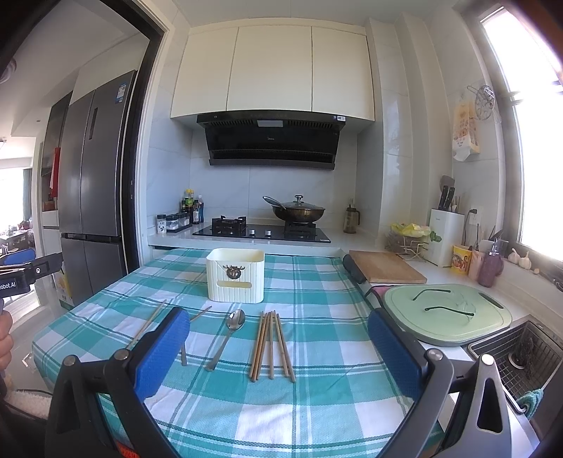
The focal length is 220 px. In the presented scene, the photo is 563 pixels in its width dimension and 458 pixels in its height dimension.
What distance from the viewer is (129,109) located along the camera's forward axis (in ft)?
2.654

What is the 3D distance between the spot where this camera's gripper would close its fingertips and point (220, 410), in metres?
0.256

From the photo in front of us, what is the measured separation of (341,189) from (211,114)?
1.025 m

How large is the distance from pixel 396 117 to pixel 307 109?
0.511 metres

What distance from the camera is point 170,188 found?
1.258 meters

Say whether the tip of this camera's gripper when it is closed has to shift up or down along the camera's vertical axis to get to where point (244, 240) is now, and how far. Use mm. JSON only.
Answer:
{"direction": "up", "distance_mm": 54}

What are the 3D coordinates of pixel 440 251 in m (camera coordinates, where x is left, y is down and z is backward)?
(-0.714, 0.034, -0.758)

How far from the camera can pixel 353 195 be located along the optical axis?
59.30 inches

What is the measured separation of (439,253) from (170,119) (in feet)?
5.412

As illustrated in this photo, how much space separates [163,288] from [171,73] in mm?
1282

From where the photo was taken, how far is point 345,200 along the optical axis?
151.9 centimetres

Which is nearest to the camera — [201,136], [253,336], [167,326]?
[167,326]

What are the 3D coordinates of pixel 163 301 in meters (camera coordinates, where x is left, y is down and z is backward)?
(0.330, 0.165, -0.544)

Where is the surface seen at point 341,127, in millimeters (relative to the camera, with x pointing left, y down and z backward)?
(-383, -695, -1122)

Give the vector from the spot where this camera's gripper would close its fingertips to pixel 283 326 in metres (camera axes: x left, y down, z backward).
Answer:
(-0.013, 0.162, -0.362)

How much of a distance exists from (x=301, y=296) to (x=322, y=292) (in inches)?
3.02

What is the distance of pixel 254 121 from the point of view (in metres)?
1.157

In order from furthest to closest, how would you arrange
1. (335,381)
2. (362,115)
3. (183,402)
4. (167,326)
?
(362,115) → (335,381) → (183,402) → (167,326)

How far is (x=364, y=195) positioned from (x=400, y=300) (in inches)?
38.67

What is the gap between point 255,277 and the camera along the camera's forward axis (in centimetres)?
57.3

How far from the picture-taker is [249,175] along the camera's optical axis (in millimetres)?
1515

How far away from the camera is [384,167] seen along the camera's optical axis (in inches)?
38.99

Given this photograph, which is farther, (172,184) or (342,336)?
(172,184)

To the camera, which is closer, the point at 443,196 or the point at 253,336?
the point at 253,336

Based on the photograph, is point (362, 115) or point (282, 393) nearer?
point (282, 393)

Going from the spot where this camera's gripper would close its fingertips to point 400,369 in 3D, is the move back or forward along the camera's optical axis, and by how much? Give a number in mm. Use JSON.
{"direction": "back", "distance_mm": 57}

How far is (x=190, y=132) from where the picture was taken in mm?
1400
